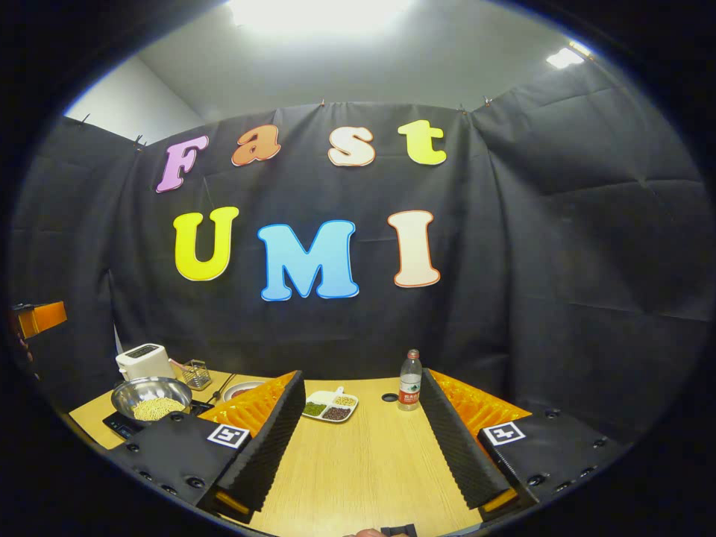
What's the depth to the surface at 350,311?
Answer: Roughly 83.8 cm from the viewpoint.
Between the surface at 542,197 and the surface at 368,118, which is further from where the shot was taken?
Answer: the surface at 368,118
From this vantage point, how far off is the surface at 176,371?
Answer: Somewhere near 71.4 cm.
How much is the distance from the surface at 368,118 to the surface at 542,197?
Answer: 77.5 cm
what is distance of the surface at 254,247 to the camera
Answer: The depth is 82.7 cm.
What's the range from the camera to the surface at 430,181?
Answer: It's 85.0 cm away.
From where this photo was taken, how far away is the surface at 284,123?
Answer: The surface at 284,123 sits about 84.0 cm away.
